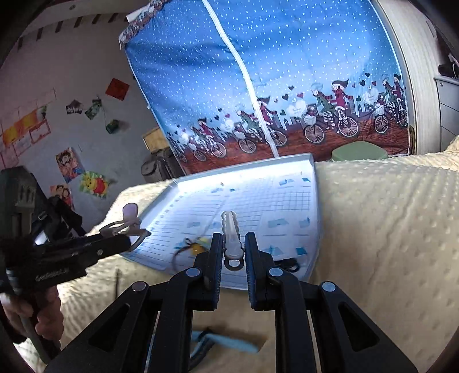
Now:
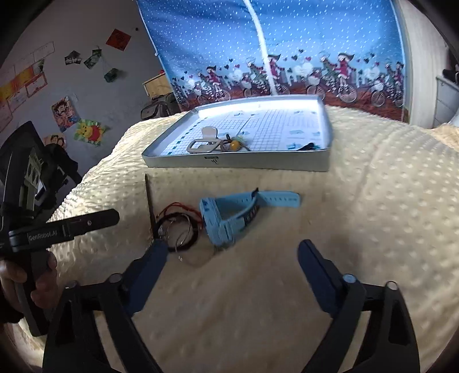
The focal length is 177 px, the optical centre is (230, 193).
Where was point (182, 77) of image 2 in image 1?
[176, 132]
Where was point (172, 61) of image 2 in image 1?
[164, 115]
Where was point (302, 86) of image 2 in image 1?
[298, 128]
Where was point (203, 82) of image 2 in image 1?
[196, 136]
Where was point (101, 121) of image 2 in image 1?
[105, 174]
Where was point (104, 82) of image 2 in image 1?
[106, 133]
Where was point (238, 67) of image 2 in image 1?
[229, 116]
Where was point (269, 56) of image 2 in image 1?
[258, 100]
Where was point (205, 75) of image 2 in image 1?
[197, 128]
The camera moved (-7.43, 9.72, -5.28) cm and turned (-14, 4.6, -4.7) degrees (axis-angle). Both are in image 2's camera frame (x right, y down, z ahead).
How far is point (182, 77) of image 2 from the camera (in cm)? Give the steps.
Same point in image 1: (176, 132)
Lens distortion: too large to triangulate
Depth ≈ 99.8 cm
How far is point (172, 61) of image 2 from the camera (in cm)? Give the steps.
Same point in image 1: (164, 115)
Lens distortion: too large to triangulate
Depth ≈ 91.5 cm
